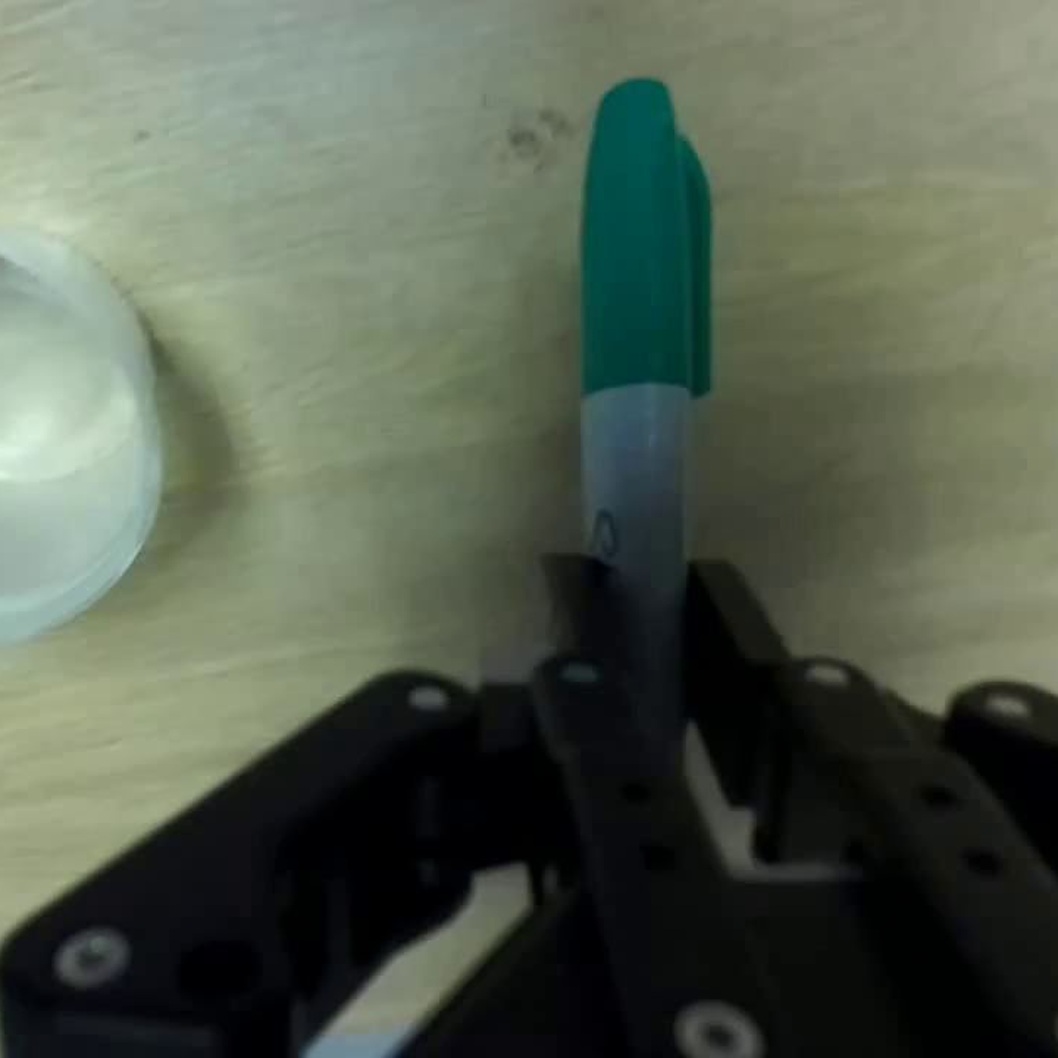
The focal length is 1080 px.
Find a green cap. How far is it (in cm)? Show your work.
Pixel: (647, 185)
Endpoints: (645, 80), (645, 382)
Span in pixels = 382 - 80 = 302 px
Actual span: about 5.0 cm
Depth = focal length * actual span / span in pixels = 1080 * 5.0 / 302 = 17.9 cm
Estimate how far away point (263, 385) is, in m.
0.350
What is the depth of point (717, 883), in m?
0.086
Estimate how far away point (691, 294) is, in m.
0.175
